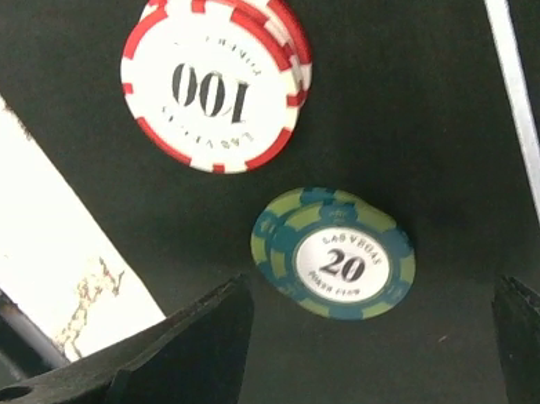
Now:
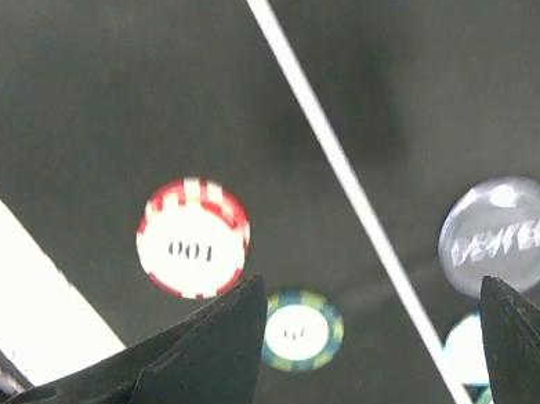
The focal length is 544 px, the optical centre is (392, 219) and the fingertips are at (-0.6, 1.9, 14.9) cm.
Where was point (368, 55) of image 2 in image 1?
out of view
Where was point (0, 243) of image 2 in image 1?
out of view
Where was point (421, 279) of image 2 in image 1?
out of view
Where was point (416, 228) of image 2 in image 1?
out of view
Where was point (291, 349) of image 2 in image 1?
[332, 287]
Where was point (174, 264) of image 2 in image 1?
[180, 113]
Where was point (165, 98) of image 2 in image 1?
out of view
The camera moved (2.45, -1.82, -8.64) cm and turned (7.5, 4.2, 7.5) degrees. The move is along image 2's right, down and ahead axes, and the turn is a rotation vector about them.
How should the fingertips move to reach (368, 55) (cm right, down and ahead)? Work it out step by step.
Match in image 1: out of view, so can't triangulate
Depth ≈ 18.7 cm
Right of the camera = (x - centre x) · depth / focal length = (368 - 392) · 18.7 / 544 = -0.8 cm
Down from the camera = (y - centre y) · depth / focal length = (55 - 219) · 18.7 / 544 = -5.6 cm
Offset = (right, down, depth) - fingertips = (-0.8, -5.6, 18.7) - (-0.6, 1.9, 14.9) = (-0.2, -7.5, 3.8) cm
If I closed now, would that point be between the fingertips? no
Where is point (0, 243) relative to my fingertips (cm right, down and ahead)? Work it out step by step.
Match in image 1: out of view, so can't triangulate
Depth ≈ 21.0 cm
Right of the camera ≈ -15.4 cm
Down from the camera ≈ 1.0 cm
Offset = (right, down, depth) - fingertips = (-15.4, 1.0, 21.0) - (-0.6, 1.9, 14.9) = (-14.8, -0.9, 6.1) cm
If I closed now, would that point be between the fingertips? no
